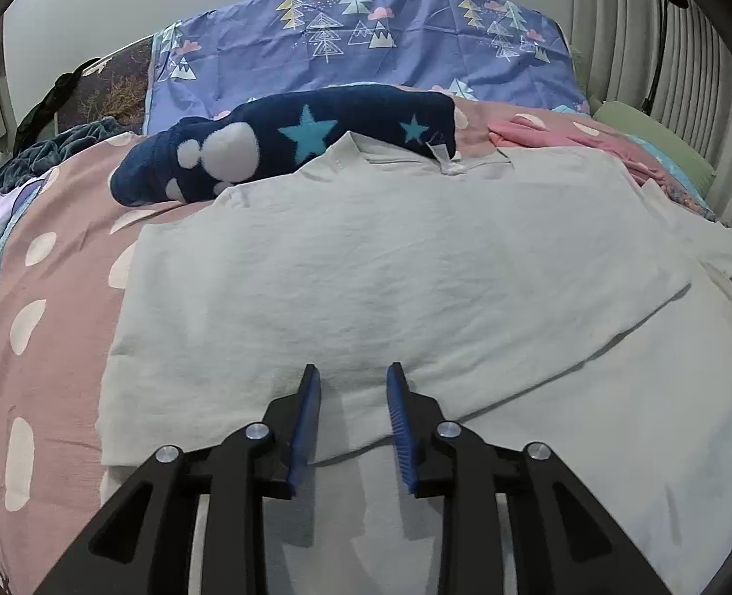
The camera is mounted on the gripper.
[request] Which one's nearer, the shirt at x=407, y=284 or the blue tree-print sheet at x=357, y=42?
[reply] the shirt
[request] Hey, which is nearer the camera, the navy star blanket at x=284, y=142 or pixel x=410, y=225?
[reply] pixel x=410, y=225
[request] Distance of the pink garment at x=554, y=127 from the lens?
[reply] 44.4 cm
